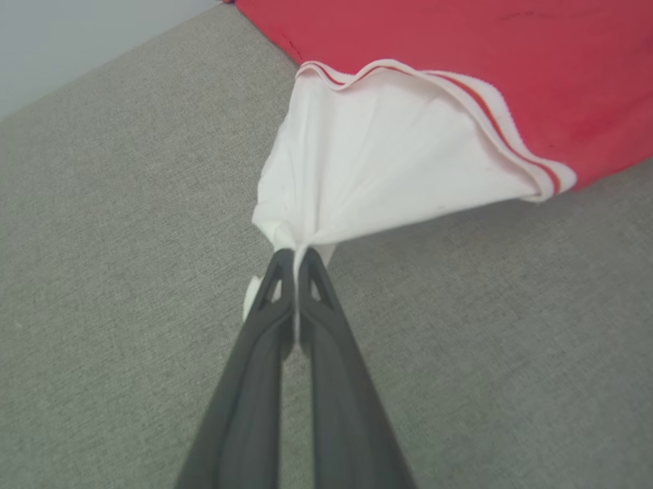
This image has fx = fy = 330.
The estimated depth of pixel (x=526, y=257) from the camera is 160 mm.
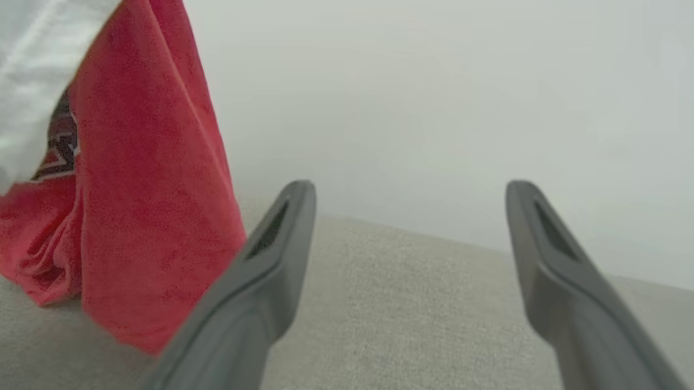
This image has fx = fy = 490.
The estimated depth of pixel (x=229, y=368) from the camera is 74 mm.
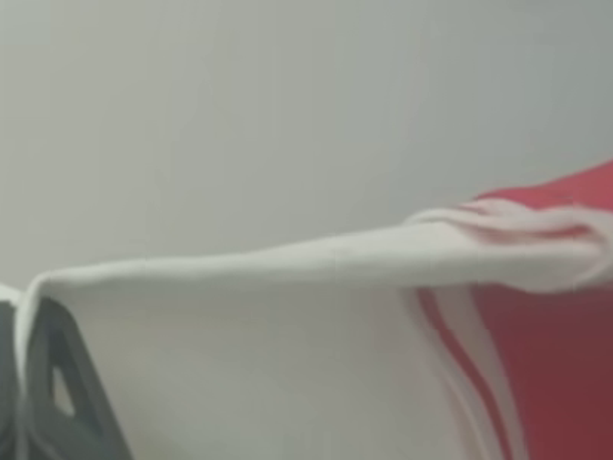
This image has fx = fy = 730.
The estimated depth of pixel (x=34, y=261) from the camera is 559 mm.
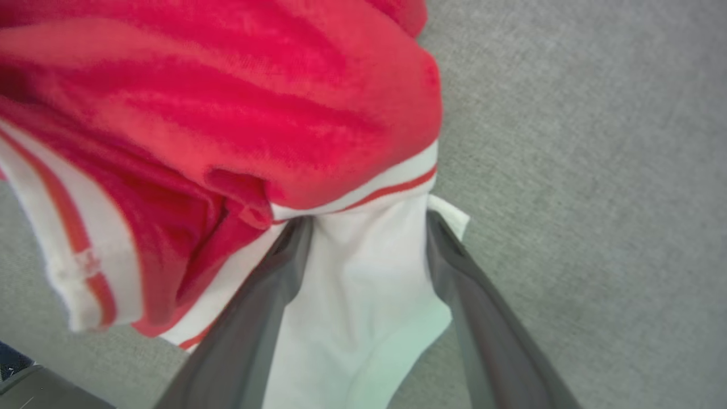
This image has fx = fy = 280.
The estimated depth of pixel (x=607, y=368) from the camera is 119 mm.
